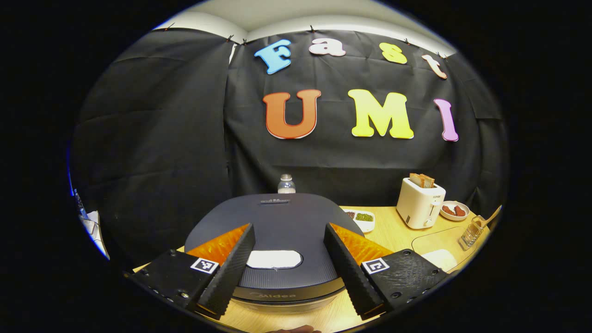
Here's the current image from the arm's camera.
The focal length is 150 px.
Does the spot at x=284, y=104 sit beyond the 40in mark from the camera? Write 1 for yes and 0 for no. 0
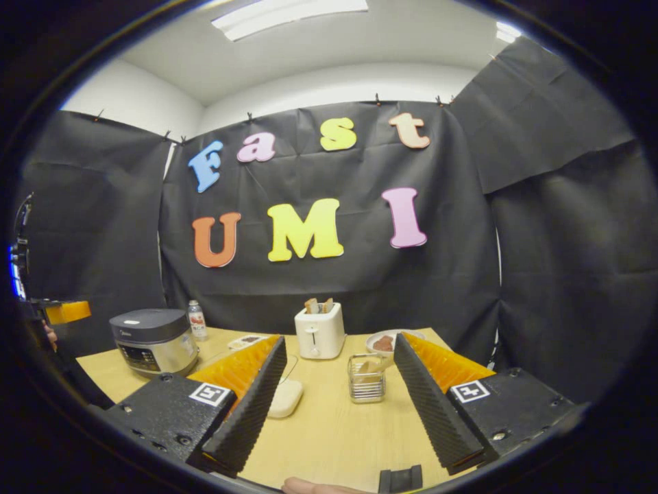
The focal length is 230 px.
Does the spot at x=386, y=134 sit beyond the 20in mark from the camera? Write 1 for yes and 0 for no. 1
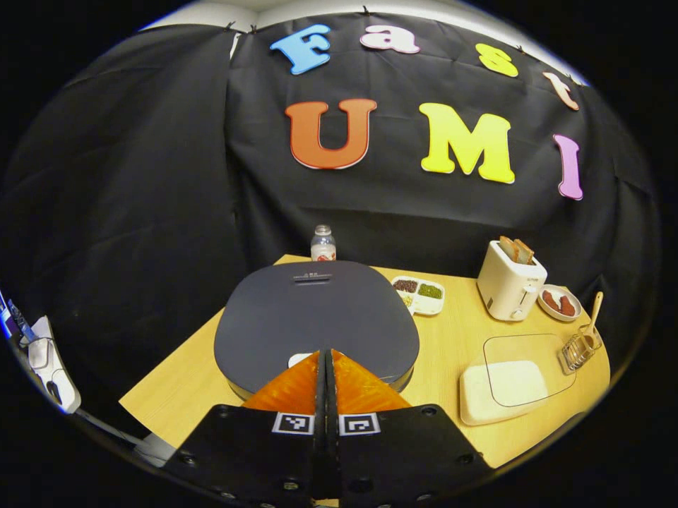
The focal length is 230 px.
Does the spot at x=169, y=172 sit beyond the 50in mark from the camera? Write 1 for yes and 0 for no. 0
